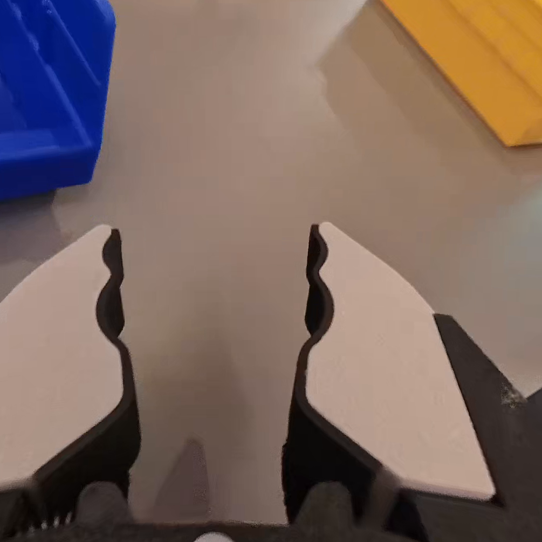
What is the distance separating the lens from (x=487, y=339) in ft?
1.01

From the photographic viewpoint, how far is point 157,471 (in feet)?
0.57

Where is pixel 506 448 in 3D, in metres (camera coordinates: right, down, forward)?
(0.034, 0.026, 0.071)

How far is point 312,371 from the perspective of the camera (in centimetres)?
7.9

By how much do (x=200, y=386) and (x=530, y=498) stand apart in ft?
0.51

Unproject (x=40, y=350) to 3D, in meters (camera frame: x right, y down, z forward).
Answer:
(-0.044, 0.015, 0.077)

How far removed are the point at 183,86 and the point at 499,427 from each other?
300 millimetres

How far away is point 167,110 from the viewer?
0.936 feet

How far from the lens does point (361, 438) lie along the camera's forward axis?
6.9 cm

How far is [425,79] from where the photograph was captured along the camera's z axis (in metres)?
0.49

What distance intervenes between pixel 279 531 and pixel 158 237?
0.20 m

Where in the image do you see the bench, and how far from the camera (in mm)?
[234,89], 331 mm

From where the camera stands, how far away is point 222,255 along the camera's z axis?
0.24 meters

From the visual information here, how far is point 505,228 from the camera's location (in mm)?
393
